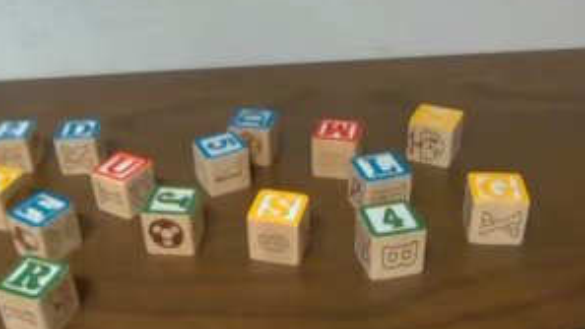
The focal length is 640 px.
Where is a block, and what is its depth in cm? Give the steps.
Location: (36, 292)
Edges: (1, 310), (74, 286)
Size in pixels = √((74 − 1)² + (310 − 286)²) = 77 px
Physical size ≈ 3.9 cm
Depth = focal length × physical size / size in pixels = 640 × 3.9 / 77 = 32.4 cm
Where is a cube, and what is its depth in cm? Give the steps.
Location: (495, 199)
Edges: (494, 244), (497, 173)
Size in pixels = √((497 − 494)² + (244 − 173)²) = 71 px
Physical size ≈ 4.1 cm
Depth = focal length × physical size / size in pixels = 640 × 4.1 / 71 = 37.0 cm
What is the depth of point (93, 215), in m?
0.426
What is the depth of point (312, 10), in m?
0.588
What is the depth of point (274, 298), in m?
0.345
